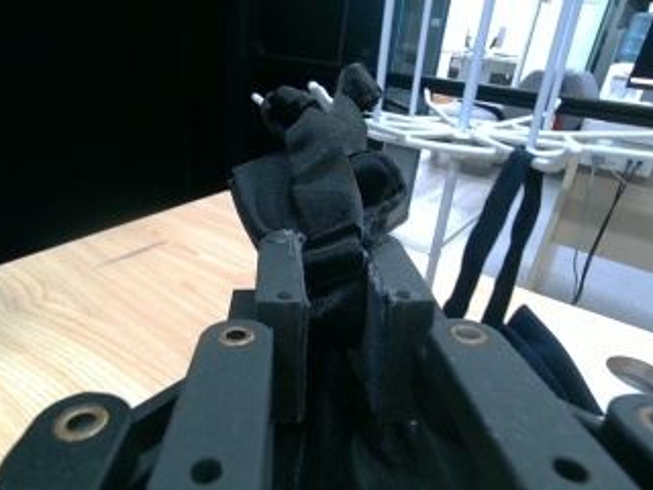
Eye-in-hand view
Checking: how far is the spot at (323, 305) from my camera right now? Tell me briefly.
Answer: Depth: 3.7 inches.
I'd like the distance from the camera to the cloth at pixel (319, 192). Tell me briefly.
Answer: It's roughly 4.1 inches from the lens.
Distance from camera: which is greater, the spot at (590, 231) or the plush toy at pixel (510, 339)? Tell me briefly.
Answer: I can't answer that: there isn't a plush toy in the photo.
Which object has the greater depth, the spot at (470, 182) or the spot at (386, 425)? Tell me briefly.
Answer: Probably the spot at (470, 182).
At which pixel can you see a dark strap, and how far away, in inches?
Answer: (494, 217), 6.8 inches
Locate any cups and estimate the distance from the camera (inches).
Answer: I can't see the cups here.
